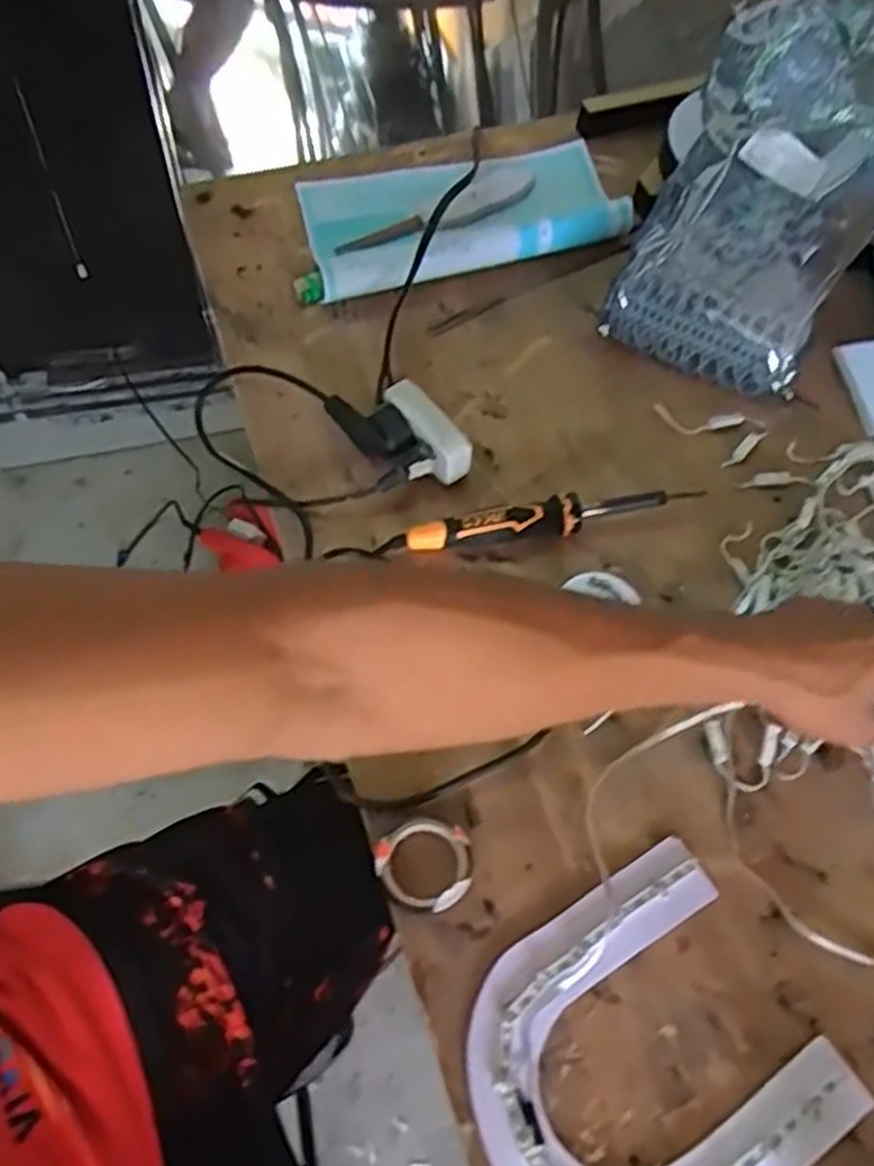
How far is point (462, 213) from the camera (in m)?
0.738
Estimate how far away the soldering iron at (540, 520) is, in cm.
59.6
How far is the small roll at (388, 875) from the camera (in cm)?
48.8
